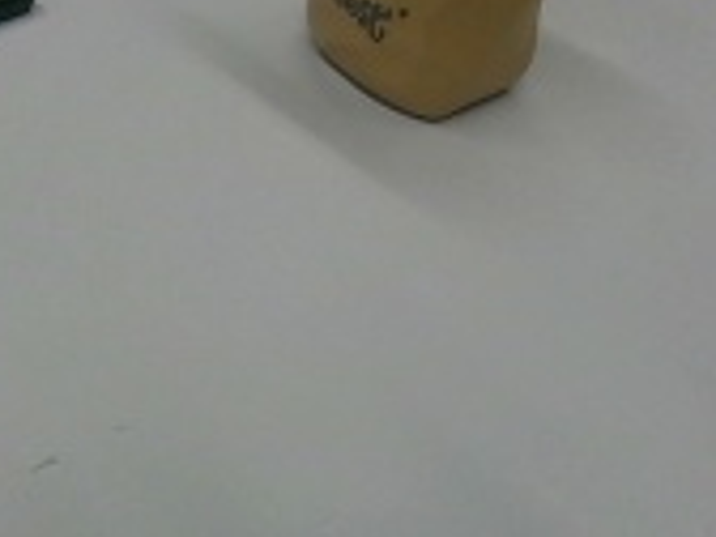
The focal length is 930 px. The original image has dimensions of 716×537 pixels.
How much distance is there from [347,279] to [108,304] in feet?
0.22

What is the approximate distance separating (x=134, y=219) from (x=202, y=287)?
34 millimetres

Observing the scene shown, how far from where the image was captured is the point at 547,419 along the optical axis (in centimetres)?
24.1

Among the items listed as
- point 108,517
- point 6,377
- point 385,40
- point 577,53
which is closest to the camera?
point 108,517

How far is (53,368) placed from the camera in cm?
22.7

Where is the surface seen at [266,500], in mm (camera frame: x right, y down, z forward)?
(-21, 53, 211)

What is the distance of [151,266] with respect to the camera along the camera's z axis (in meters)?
0.26

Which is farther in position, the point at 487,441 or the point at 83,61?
the point at 83,61

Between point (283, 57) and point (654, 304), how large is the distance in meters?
0.16

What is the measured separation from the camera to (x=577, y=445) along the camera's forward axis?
0.24 m

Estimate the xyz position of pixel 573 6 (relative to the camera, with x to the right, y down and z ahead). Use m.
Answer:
(0.092, -0.113, 0.404)

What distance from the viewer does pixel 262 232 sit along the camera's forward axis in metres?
0.28

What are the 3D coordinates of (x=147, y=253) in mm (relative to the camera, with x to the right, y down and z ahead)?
(-61, -4, 261)

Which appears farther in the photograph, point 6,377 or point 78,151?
point 78,151

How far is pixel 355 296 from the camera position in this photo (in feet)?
0.86

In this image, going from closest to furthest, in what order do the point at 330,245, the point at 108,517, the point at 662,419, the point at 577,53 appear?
the point at 108,517
the point at 662,419
the point at 330,245
the point at 577,53

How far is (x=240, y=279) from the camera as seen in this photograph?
25.9cm

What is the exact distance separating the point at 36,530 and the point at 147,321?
0.07m

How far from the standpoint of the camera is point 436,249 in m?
0.28

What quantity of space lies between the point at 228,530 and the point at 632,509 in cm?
9.6

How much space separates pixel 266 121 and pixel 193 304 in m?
0.09

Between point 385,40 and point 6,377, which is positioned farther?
point 385,40

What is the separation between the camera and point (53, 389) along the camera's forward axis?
22.3 centimetres
